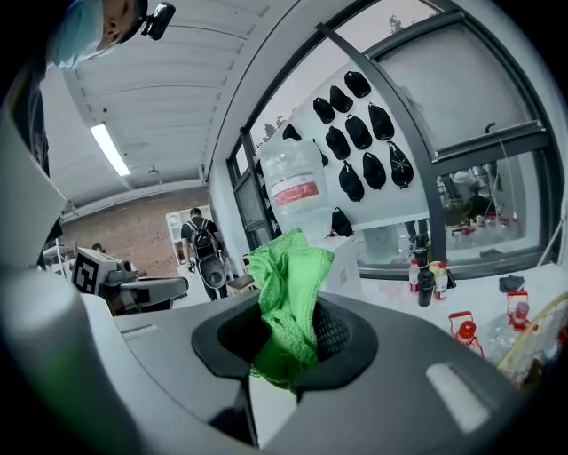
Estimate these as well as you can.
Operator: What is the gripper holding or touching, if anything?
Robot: The gripper is holding a crumpled bright green cloth.
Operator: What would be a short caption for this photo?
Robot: Gripper at work in a busy workshop
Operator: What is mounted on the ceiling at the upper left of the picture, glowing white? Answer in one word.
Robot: Light
Operator: Distance, point 272,218 to the point @ 345,266 in cm?
Robot: 130
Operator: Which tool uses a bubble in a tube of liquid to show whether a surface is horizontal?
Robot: A spirit level
